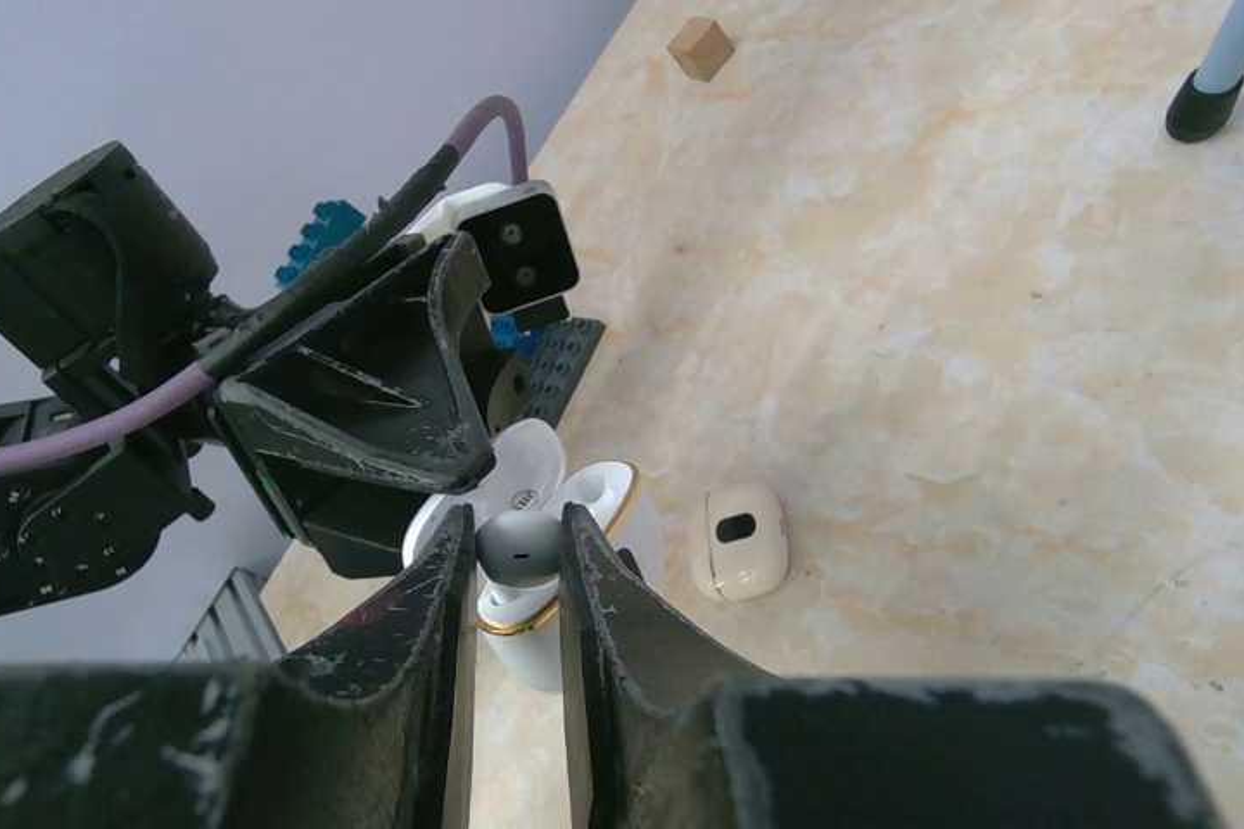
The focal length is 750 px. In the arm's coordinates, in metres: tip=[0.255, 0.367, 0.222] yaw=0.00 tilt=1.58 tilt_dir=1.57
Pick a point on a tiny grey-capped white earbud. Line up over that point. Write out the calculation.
Tiny grey-capped white earbud: pixel (517, 546)
Where the gripper would land: (900, 757)
Gap right in the image ≈ 0.003 m
Gap up in the image ≈ -0.008 m (measured in the arm's xy plane; from this camera angle, the point appears above the landing spot)
Image right, in the arm's axes = (cos(yaw), sin(yaw)) = (cos(0.00), sin(0.00)) = (1.000, 0.000)
Image up, in the arm's axes = (-sin(yaw), cos(yaw)) = (0.000, 1.000)
Move = gap right · image right + gap up · image up = 0.003 · (1.000, 0.000) + (-0.008) · (0.000, 1.000) = (0.003, -0.008) m
Target = tip + move = (0.255, 0.367) + (0.003, -0.008) = (0.258, 0.359) m
Distance to move = √(0.003² + (-0.008)²) = 0.009 m
Lined up before moving (within 0.02 m)? 0.009 < 0.02, so yes
